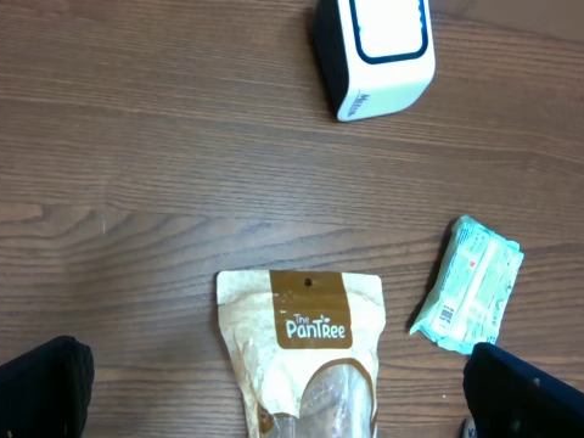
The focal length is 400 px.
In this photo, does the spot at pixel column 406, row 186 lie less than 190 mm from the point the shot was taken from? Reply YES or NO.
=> NO.
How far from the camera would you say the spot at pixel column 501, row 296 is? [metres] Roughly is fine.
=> 0.37 m, roughly.
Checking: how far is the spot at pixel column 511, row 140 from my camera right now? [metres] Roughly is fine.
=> Close to 0.45 m.
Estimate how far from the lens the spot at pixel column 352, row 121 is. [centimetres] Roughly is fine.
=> The depth is 40 cm.
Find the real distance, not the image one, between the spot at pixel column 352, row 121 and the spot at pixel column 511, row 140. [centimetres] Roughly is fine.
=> Approximately 19 cm.
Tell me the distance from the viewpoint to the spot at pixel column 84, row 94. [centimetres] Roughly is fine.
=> It's about 33 cm away.
